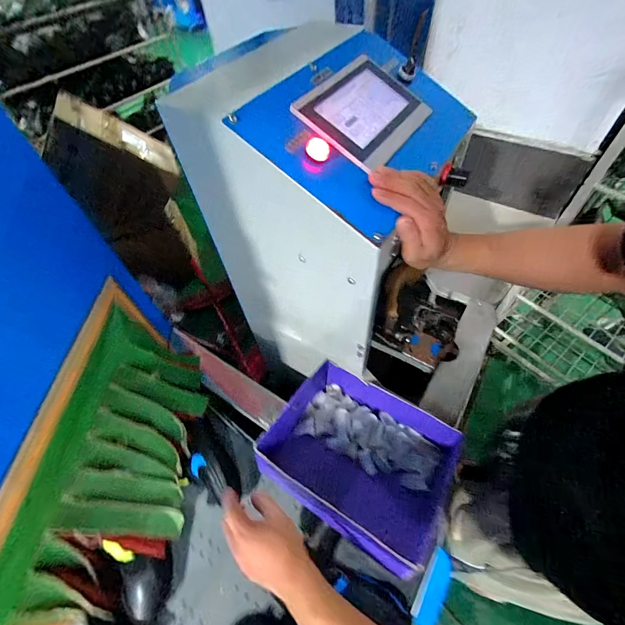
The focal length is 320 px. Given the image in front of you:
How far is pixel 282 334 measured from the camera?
0.798 m

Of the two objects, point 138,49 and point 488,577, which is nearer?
point 488,577

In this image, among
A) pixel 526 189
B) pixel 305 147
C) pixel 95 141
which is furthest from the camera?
pixel 95 141

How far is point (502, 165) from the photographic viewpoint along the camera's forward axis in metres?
0.983

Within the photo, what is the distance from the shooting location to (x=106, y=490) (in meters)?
0.583

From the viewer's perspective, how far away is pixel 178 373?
777 millimetres

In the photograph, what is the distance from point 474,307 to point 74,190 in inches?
70.77

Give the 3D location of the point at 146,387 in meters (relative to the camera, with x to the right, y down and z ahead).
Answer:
(-0.364, 0.165, 0.696)

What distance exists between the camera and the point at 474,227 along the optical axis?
1.114m

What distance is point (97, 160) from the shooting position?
1.438 m

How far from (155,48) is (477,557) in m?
2.957

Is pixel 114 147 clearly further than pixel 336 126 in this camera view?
Yes

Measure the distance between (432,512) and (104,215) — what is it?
73.67 inches

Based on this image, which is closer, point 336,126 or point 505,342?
point 336,126

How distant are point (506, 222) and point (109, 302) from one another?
1.200 metres

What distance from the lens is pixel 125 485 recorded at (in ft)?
1.989

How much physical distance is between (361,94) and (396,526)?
744 millimetres

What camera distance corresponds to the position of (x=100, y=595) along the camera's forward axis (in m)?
0.566

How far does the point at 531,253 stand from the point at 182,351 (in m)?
0.800

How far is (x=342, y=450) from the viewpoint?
0.690m

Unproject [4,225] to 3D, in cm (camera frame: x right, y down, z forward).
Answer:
(-54.4, -15.4, 56.0)

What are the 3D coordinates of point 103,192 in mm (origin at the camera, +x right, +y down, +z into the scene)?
(-1027, -592, 1561)

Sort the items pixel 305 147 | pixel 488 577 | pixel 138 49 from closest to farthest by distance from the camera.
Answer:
pixel 305 147 → pixel 488 577 → pixel 138 49
